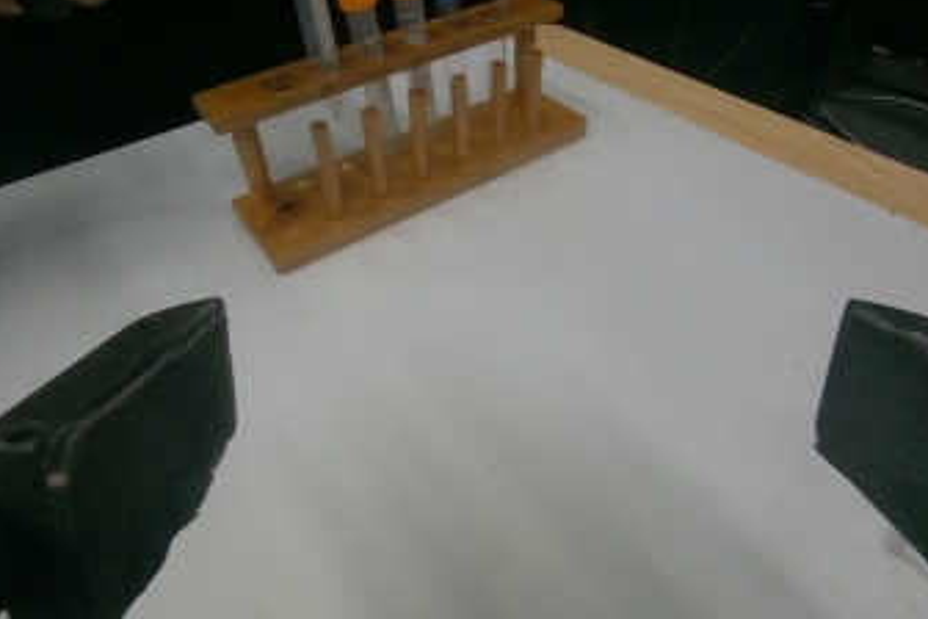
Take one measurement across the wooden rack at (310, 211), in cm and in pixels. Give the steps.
Real span ≈ 20.3 cm
Edges: (250, 179), (539, 68)
Span in the image = √((539 − 250)² + (179 − 68)²) = 310 px
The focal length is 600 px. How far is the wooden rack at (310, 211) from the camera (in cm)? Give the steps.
Depth = focal length × real span / span in the image = 600 × 20.3 / 310 = 39.3 cm
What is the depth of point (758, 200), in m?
0.375
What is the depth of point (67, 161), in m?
0.483
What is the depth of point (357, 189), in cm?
37.2
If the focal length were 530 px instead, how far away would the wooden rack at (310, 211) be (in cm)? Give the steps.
Depth = focal length × real span / span in the image = 530 × 20.3 / 310 = 34.7 cm
